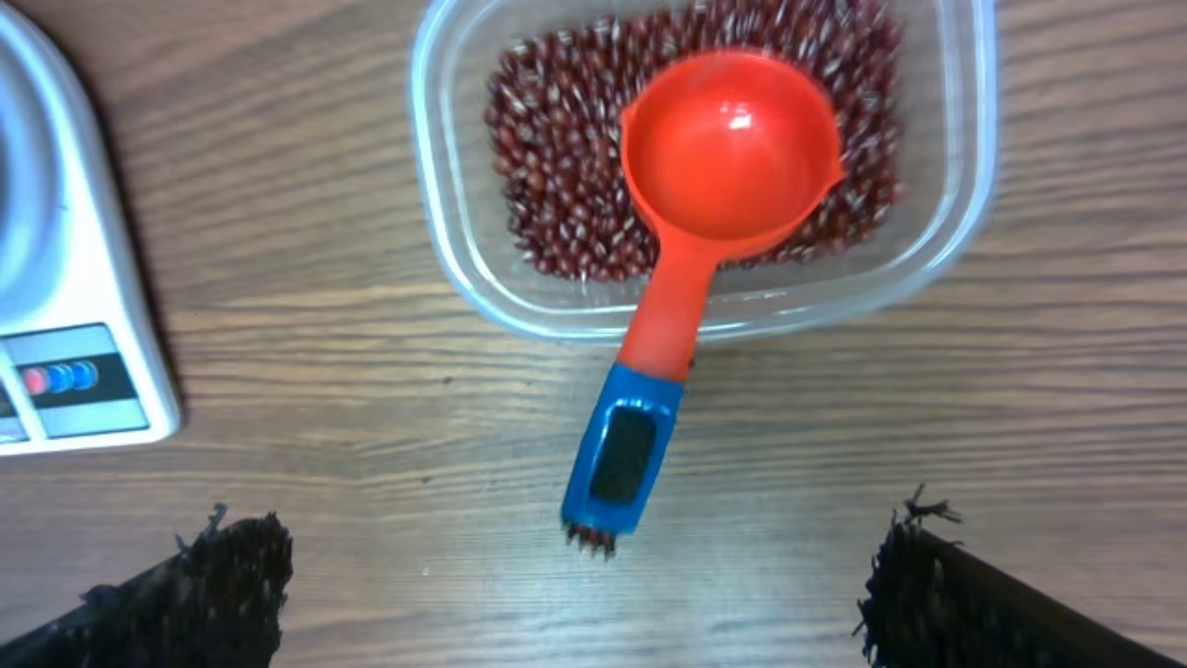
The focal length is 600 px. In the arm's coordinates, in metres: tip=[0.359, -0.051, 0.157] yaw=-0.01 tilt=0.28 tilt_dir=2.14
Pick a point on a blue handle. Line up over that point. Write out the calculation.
Blue handle: at (644, 396)
Going straight down, the gripper lands at: (631, 403)
Gap right in the image ~ 0.004 m
Gap up in the image ~ 0.002 m
Image right, in the arm's axes = (cos(yaw), sin(yaw)) = (cos(-0.01), sin(-0.01)) = (1.000, -0.010)
Image up, in the arm's axes = (-sin(yaw), cos(yaw)) = (0.010, 1.000)
Move = gap right * image right + gap up * image up = 0.004 * (1.000, -0.010) + 0.002 * (0.010, 1.000) = (0.004, 0.002) m
New position = tip + move = (0.359, -0.051) + (0.004, 0.002) = (0.363, -0.049) m
Distance to move = sqrt(0.004**2 + 0.002**2) = 0.004 m
Lined up before moving (within 0.02 m)? 0.004 < 0.02, so yes
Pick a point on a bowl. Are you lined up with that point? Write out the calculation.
Bowl: at (785, 297)
Going straight down, the gripper lands at: (631, 403)
Gap right in the image ~ 0.044 m
Gap up in the image ~ 0.028 m
Image right, in the arm's axes = (cos(yaw), sin(yaw)) = (cos(-0.01), sin(-0.01)) = (1.000, -0.010)
Image up, in the arm's axes = (-sin(yaw), cos(yaw)) = (0.010, 1.000)
Move = gap right * image right + gap up * image up = 0.044 * (1.000, -0.010) + 0.028 * (0.010, 1.000) = (0.044, 0.028) m
New position = tip + move = (0.359, -0.051) + (0.044, 0.028) = (0.403, -0.023) m
Distance to move = sqrt(0.044**2 + 0.028**2) = 0.052 m
Lined up (within 0.02 m)? 0.052 >= 0.02, so no
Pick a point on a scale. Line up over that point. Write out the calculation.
Scale: at (88, 398)
Going straight down, the gripper lands at: (631, 403)
Gap right in the image ~ -0.271 m
Gap up in the image ~ -0.038 m
Image right, in the arm's axes = (cos(yaw), sin(yaw)) = (cos(-0.01), sin(-0.01)) = (1.000, -0.010)
Image up, in the arm's axes = (-sin(yaw), cos(yaw)) = (0.010, 1.000)
Move = gap right * image right + gap up * image up = -0.271 * (1.000, -0.010) + (-0.038) * (0.010, 1.000) = (-0.271, -0.035) m
New position = tip + move = (0.359, -0.051) + (-0.271, -0.035) = (0.088, -0.086) m
Distance to move = sqrt((-0.271)**2 + (-0.035)**2) = 0.273 m
Lined up before moving (within 0.02 m)? 0.273 >= 0.02, so no
